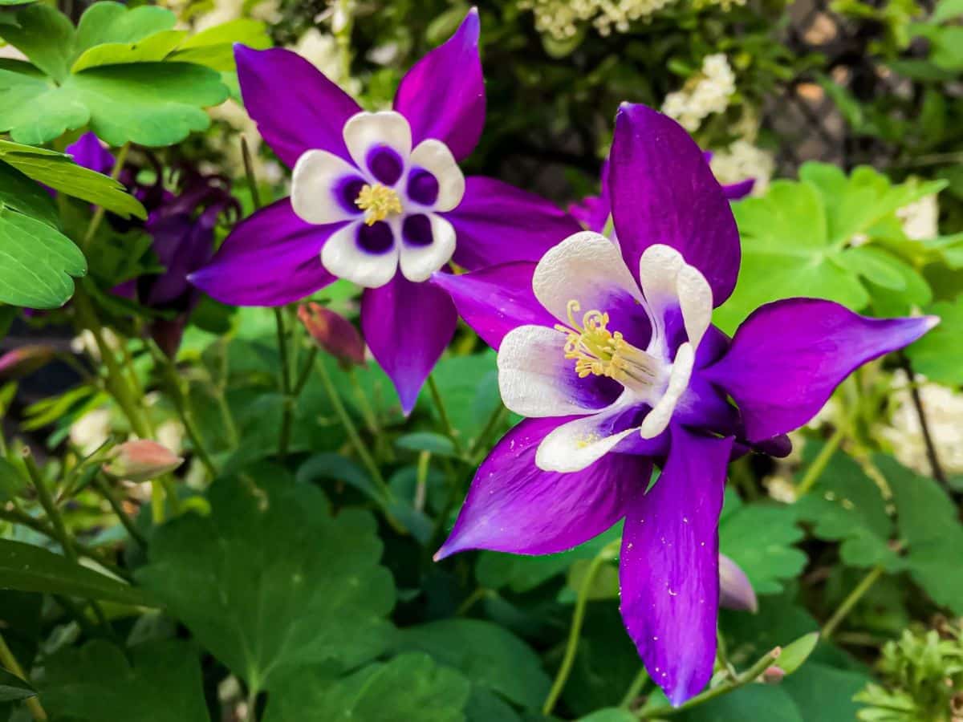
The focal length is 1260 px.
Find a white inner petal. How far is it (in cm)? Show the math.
Location: (582, 274)
Edge pixels: (531, 284), (625, 265)
Span in pixels = √((625 - 531)² + (284 - 265)²) = 96 px
Real span ≈ 1.1 cm
Distance = focal length × real span / span in pixels = 1260 × 1.1 / 96 = 14.4 cm
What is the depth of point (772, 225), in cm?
23.1
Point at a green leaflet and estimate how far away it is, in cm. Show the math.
Location: (274, 579)
Edge pixels: (151, 541), (386, 612)
Span in pixels = √((386 - 151)² + (612 - 541)²) = 245 px
Real span ≈ 3.7 cm
Distance = focal length × real span / span in pixels = 1260 × 3.7 / 245 = 19.0 cm
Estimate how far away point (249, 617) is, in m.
0.19
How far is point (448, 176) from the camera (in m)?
0.17
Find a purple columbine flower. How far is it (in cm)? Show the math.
Location: (646, 389)
Edge pixels: (651, 673), (680, 129)
Span in pixels = √((680 - 651)² + (673 - 129)²) = 545 px
Real span ≈ 6.0 cm
Distance = focal length × real span / span in pixels = 1260 × 6.0 / 545 = 13.9 cm
